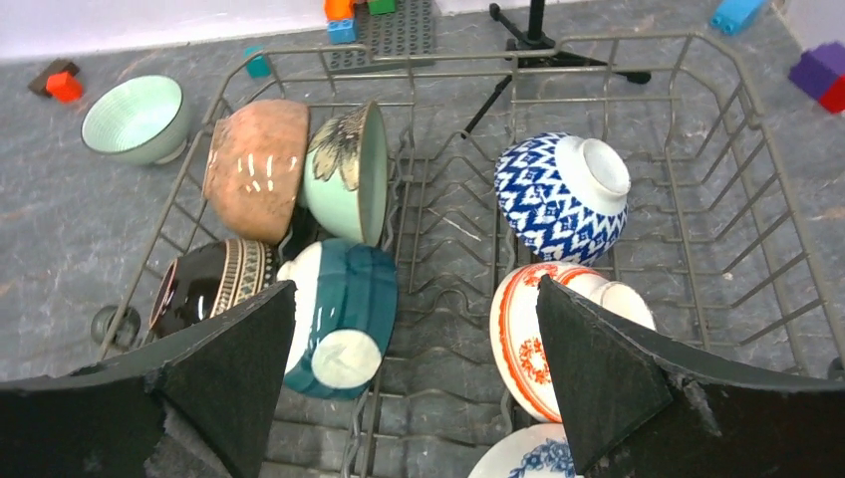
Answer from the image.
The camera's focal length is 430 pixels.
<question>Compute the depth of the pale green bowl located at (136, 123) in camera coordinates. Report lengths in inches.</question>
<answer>around 19.2 inches</answer>
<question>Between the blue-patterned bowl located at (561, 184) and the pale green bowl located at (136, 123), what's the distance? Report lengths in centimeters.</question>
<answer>around 47.2 centimeters</answer>
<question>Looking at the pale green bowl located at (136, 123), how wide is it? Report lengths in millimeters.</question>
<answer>around 113 millimeters</answer>
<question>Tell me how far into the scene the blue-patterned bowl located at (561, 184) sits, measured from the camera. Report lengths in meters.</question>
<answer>around 0.296 meters</answer>
